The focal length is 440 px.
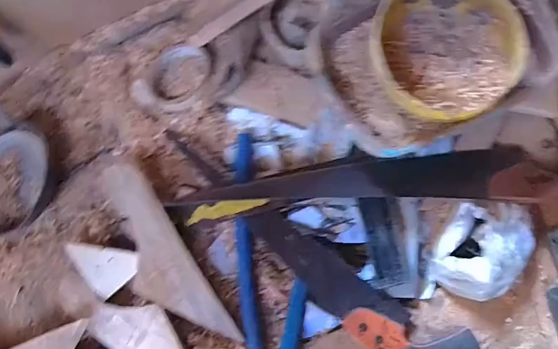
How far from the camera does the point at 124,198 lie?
0.49m

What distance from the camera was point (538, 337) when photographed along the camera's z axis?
44.6 centimetres

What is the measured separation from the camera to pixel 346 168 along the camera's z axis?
18.58 inches

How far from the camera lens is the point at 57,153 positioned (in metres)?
0.55

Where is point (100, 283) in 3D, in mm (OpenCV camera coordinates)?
(-226, 117, 491)

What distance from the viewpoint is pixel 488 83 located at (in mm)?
435

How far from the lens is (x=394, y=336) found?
443mm

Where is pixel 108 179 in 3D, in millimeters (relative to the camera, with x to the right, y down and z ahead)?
(-213, -4, 511)

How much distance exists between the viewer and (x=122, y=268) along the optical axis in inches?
18.92

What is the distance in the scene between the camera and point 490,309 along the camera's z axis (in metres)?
0.46

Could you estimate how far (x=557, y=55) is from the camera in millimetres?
407

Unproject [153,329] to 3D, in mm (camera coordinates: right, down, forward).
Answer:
(-149, 162, 454)
